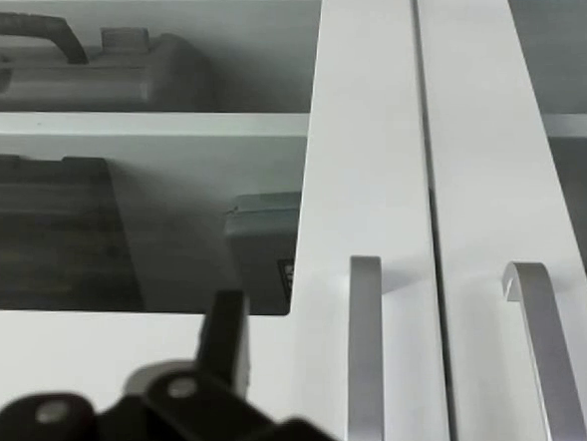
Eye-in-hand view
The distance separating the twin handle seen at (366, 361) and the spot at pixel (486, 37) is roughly 0.30 m.
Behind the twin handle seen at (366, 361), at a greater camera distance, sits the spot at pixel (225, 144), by 0.25 m.
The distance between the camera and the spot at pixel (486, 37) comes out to 0.49 m.
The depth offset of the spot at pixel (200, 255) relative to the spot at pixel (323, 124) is 0.16 m.
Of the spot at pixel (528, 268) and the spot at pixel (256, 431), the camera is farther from the spot at pixel (528, 268).
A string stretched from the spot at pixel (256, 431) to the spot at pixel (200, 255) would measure 0.49 m.
